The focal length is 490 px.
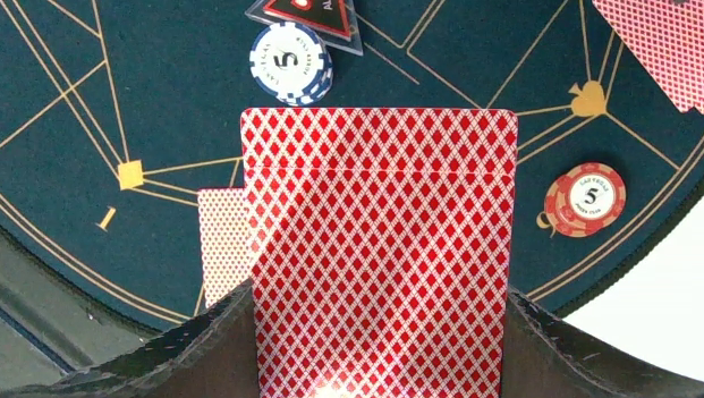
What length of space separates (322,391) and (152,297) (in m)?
0.234

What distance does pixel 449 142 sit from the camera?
0.354 feet

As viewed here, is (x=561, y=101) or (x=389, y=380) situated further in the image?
(x=561, y=101)

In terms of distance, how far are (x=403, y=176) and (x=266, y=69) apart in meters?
0.183

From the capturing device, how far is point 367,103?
0.989 ft

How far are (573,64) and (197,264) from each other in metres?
0.264

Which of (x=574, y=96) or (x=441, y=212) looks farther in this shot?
(x=574, y=96)

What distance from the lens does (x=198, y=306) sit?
0.320 m

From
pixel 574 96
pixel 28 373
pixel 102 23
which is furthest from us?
pixel 28 373

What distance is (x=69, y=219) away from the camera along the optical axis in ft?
1.059

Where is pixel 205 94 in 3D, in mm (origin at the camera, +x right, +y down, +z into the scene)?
(-89, -64, 309)

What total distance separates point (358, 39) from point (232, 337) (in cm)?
22.5

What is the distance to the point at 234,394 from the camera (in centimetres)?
10.5

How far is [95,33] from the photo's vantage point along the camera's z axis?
1.024 ft

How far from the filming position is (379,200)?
11.2 centimetres

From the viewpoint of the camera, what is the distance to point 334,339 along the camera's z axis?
120 millimetres

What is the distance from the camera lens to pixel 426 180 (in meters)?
0.110

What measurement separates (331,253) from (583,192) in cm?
22.1

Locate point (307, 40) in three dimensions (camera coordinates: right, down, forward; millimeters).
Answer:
(-23, -85, 269)

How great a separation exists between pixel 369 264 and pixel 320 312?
0.018 meters

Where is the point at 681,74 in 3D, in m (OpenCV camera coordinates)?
(0.196, -0.074, 0.282)

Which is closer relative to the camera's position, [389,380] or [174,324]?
[389,380]

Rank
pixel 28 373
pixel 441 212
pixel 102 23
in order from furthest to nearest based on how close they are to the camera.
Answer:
1. pixel 28 373
2. pixel 102 23
3. pixel 441 212
